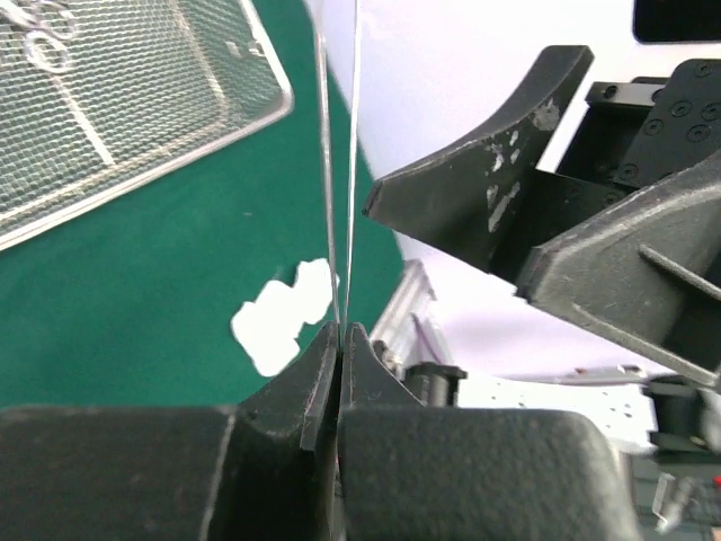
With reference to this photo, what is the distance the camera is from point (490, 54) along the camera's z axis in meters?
0.586

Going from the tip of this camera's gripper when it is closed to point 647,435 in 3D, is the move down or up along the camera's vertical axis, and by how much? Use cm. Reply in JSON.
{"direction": "down", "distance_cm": 13.8}

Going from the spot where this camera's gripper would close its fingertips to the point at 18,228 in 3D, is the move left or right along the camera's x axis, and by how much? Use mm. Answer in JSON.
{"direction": "left", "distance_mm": 183}

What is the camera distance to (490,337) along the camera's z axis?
0.827m

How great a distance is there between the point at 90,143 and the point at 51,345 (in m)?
0.158

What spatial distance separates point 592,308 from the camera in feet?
0.356

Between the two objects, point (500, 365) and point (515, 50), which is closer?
point (515, 50)

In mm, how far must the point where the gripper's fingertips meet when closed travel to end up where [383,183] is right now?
52

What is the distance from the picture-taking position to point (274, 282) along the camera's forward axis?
1.609 feet

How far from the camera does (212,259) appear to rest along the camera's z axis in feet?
1.398

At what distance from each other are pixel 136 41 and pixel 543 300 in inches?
17.16

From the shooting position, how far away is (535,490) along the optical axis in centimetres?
3.0

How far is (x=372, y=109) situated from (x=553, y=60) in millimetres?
530

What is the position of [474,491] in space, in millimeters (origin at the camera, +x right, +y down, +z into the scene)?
(7, 15, 30)

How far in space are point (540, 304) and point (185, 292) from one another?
14.13 inches

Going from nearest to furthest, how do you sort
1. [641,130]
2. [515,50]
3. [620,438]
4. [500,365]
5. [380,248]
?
1. [641,130]
2. [620,438]
3. [515,50]
4. [380,248]
5. [500,365]

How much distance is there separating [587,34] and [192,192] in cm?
50.0

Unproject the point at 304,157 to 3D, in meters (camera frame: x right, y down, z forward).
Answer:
(-0.077, -0.154, 0.574)

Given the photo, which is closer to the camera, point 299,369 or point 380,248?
point 299,369

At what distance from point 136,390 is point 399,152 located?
52.0 cm

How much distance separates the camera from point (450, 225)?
0.176 m

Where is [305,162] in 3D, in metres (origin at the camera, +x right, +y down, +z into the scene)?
(-0.076, -0.147, 0.574)

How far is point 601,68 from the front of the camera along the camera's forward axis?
54.3 centimetres

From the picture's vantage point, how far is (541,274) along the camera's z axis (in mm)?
96

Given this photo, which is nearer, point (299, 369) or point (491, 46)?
point (299, 369)

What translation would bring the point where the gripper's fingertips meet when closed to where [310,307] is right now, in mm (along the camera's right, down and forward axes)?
(-58, 19, 383)

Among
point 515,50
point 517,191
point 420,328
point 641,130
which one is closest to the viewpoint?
point 641,130
